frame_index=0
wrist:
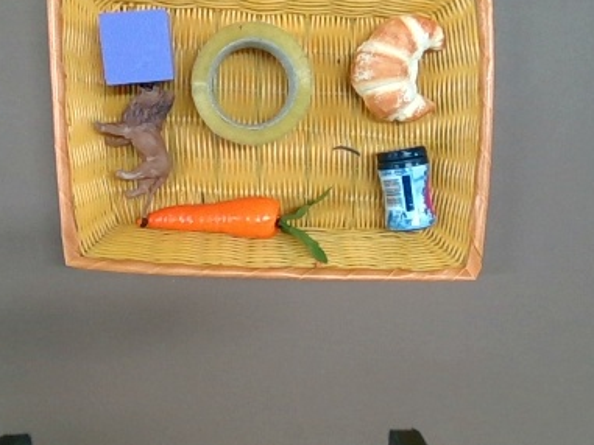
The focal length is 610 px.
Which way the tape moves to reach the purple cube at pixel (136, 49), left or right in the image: left.
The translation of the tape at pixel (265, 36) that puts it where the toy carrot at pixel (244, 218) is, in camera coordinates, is 2.0cm to the left, 16.4cm down and 4.3cm forward.
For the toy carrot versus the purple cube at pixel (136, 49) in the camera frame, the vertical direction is down.
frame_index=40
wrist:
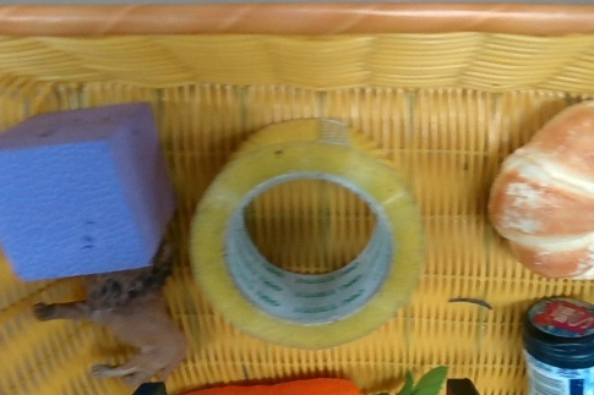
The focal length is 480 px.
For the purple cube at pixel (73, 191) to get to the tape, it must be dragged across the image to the right.
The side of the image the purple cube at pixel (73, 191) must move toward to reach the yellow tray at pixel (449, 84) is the right.
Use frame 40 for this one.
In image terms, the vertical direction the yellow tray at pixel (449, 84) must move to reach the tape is down.
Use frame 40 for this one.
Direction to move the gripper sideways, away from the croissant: left.
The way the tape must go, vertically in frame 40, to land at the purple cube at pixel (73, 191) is up.
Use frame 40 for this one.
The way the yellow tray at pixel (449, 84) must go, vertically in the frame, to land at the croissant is down.
